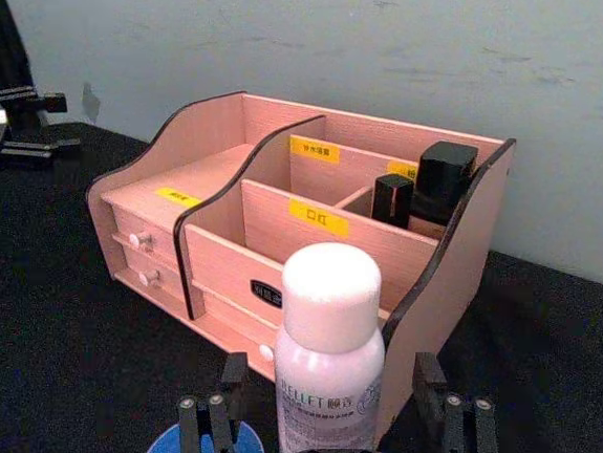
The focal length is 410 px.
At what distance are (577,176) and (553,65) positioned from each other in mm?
99

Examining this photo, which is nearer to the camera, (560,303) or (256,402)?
(256,402)

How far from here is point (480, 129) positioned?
39.4cm

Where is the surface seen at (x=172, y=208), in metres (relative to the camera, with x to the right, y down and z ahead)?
(-0.101, -0.014, 0.328)

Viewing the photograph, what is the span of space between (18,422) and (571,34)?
483 mm

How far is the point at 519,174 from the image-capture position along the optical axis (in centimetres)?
38.9

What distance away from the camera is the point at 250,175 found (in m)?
0.326

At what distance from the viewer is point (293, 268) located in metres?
0.145

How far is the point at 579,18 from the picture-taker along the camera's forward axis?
316mm

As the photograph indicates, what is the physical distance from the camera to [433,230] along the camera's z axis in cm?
25.4

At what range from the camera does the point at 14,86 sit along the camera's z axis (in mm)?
887

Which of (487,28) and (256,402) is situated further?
(487,28)

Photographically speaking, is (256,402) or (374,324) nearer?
(374,324)

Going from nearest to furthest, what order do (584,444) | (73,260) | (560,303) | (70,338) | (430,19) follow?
1. (584,444)
2. (70,338)
3. (560,303)
4. (430,19)
5. (73,260)

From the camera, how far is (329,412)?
0.151 meters

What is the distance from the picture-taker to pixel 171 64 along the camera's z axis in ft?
2.051

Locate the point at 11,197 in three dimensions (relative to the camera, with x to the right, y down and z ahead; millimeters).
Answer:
(-378, -37, 543)

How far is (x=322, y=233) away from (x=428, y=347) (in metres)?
0.102

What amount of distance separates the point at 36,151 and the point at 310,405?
33.3cm

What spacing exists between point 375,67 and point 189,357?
334 mm

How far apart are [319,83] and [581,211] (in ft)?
0.993

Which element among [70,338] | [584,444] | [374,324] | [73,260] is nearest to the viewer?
[374,324]

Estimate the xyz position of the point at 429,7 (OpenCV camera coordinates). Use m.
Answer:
(0.118, -0.201, 0.378)
